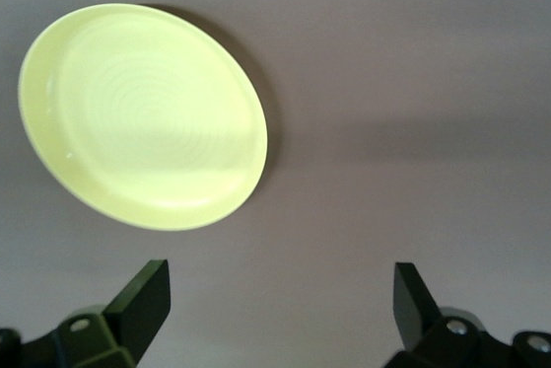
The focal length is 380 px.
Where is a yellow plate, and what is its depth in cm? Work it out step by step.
Position in the image: (141, 116)
Opposite edges: (51, 24), (236, 209)
Size in pixels = √((236 − 51)² + (209 − 24)²) = 262 px
Actual size ≈ 18.6 cm
Distance = focal length × actual size / size in pixels = 380 × 18.6 / 262 = 27.0 cm
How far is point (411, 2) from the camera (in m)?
0.248
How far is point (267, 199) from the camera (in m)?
0.326
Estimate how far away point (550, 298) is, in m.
0.357
